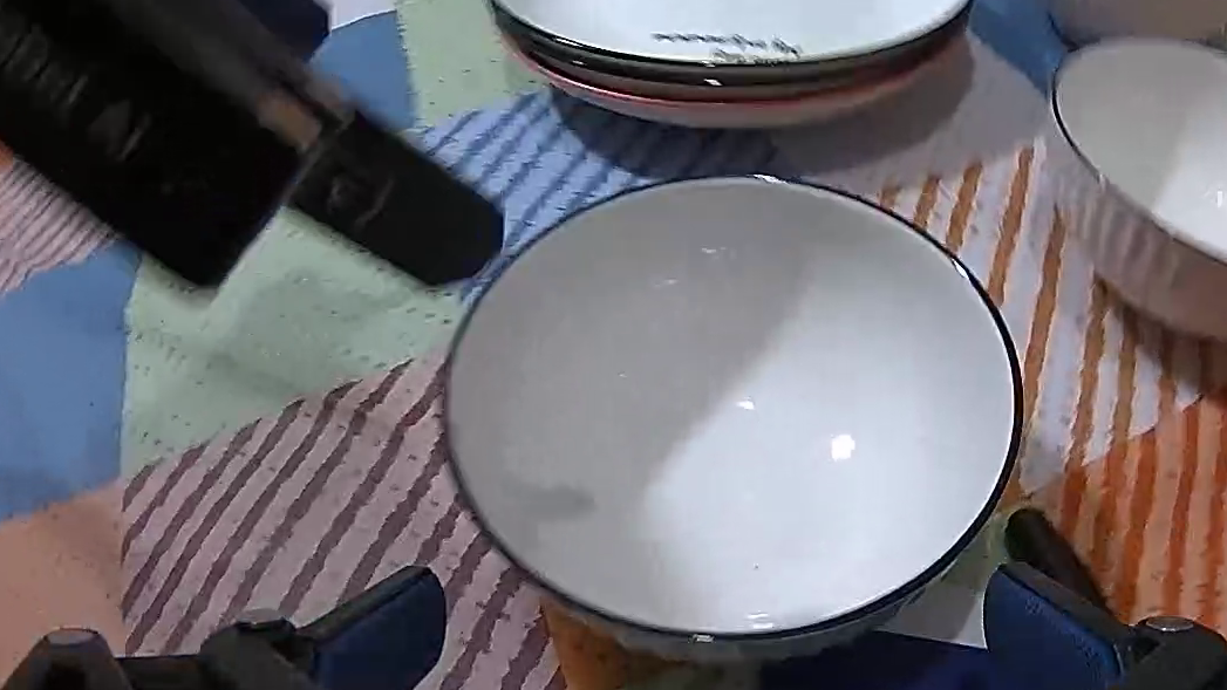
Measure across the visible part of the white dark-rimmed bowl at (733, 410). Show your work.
Physical size ~ 11.7 cm
Edge pixels: (442, 420), (1021, 420)
Size in pixels = 1021 - 442 = 579 px
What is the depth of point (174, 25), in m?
0.075
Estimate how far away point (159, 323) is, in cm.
27.0
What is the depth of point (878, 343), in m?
0.212
